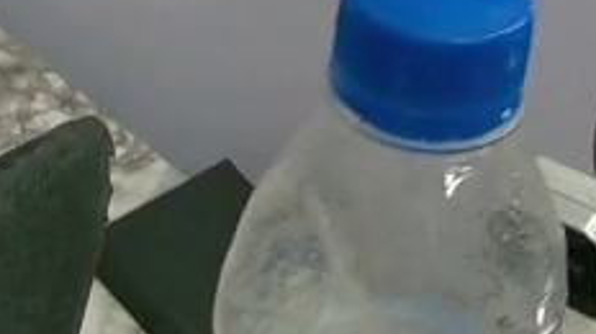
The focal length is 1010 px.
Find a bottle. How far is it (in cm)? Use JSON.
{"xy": [394, 281], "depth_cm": 15.6}
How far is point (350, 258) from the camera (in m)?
0.16
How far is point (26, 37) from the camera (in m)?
0.77
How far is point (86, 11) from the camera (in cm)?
78.4
